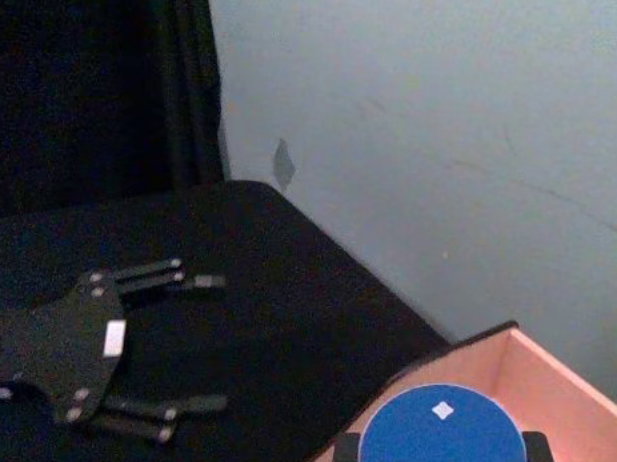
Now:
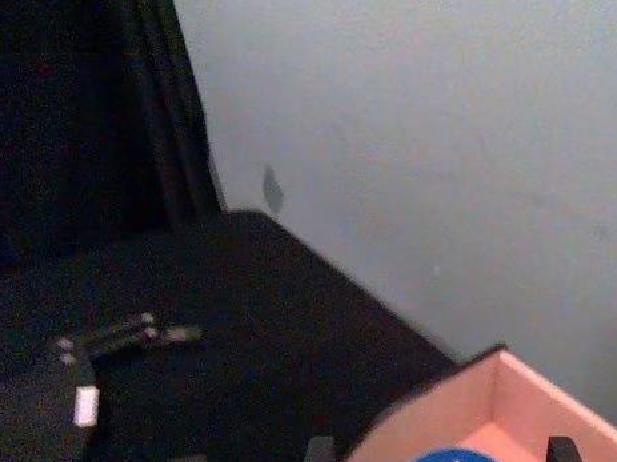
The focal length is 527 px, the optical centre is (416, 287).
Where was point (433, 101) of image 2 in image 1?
[460, 90]
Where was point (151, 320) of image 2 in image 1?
[179, 265]
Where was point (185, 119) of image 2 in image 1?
[199, 84]
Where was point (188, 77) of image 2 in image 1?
[206, 43]
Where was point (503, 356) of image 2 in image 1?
[513, 333]
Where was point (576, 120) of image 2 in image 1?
[599, 120]
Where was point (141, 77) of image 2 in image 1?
[160, 38]
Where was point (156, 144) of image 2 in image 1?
[168, 106]
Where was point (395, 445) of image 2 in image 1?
hidden
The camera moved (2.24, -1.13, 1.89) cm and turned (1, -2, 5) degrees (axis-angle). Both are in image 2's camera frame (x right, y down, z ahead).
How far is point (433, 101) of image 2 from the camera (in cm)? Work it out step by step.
Match in image 1: (460, 90)
Lens distortion: small
With the camera's turn undone = (460, 90) rotated by (-1, 2, -5) degrees = (461, 96)
Disparity in x = 461 - 433 = 28 px
Pixels from centre = 461 - 416 = 45 px
Depth = (focal length * move right - pixels from centre * move ahead) / disparity = (527 * 2.24 - 45 * 1.89) / 28 = (1180.48 - 85.05) / 28 = 1095.43 / 28 = 39.1 cm
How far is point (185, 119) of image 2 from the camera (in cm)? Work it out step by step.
Match in image 1: (199, 84)
Lens distortion: small
With the camera's turn undone = (199, 84) rotated by (-1, 2, -5) degrees = (205, 116)
Disparity in x = 205 - 185 = 20 px
Pixels from centre = 205 - 416 = -211 px
Depth = (focal length * move right - pixels from centre * move ahead) / disparity = (527 * 2.24 - (-211) * 1.89) / 20 = (1180.48 - (-398.79)) / 20 = 1579.27 / 20 = 79.0 cm
